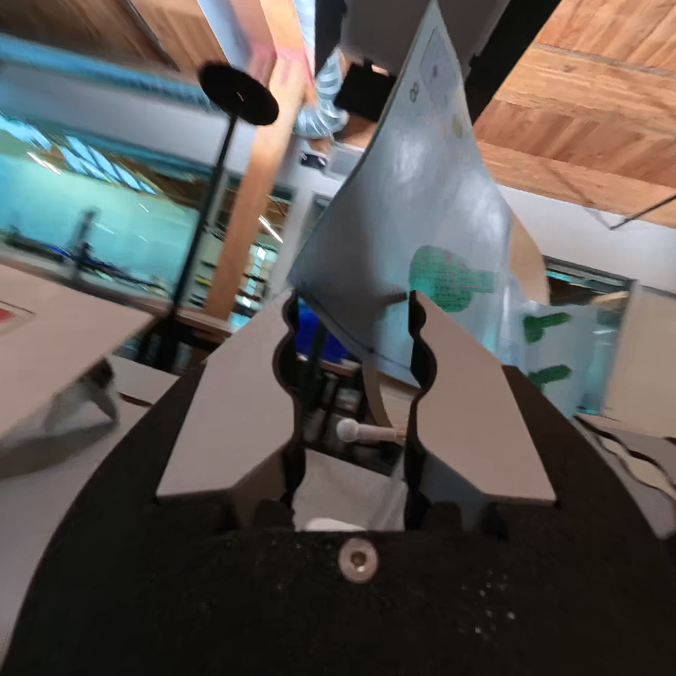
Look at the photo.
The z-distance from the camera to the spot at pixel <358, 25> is 46.6 cm.
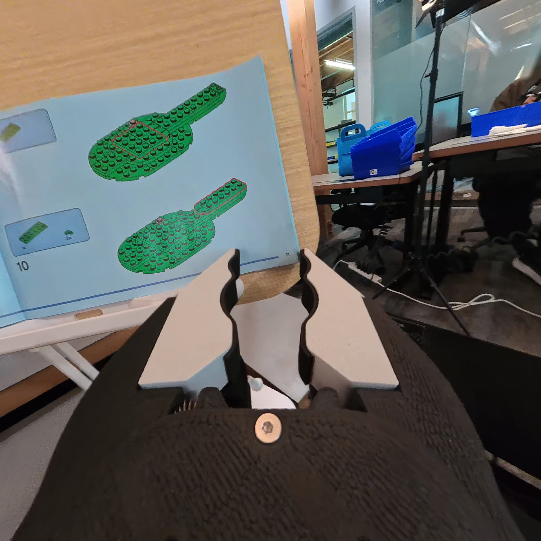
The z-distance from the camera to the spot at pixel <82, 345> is 33.8 cm.
